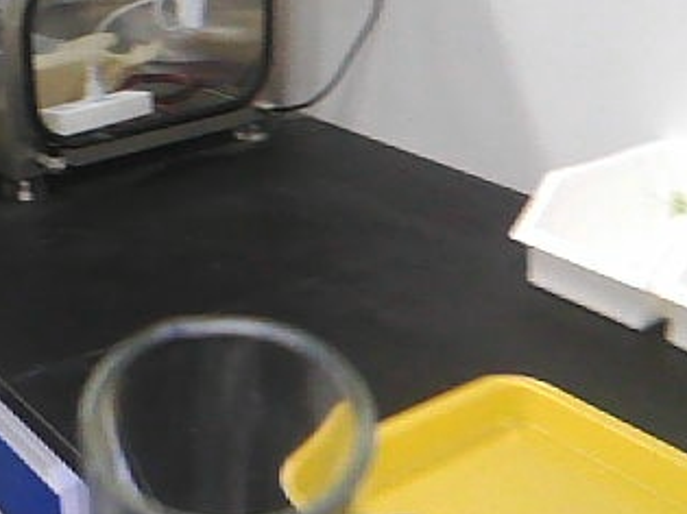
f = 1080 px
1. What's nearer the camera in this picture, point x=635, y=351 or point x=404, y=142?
point x=635, y=351
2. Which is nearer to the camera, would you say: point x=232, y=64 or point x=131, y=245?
point x=131, y=245
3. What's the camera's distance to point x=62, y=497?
90.3 cm
